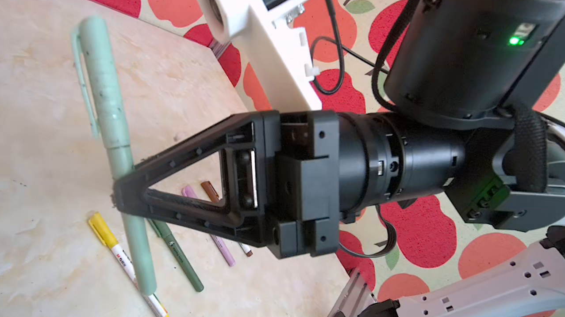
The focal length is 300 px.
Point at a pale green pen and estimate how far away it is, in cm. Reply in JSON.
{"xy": [90, 36], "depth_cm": 13.6}
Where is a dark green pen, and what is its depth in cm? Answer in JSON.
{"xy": [196, 284], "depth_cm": 38.7}
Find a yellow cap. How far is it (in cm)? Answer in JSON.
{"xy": [96, 222], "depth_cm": 33.1}
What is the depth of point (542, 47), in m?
0.136
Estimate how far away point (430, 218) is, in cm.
68.5
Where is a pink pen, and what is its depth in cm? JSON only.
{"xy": [231, 264], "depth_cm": 45.8}
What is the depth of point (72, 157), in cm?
36.4
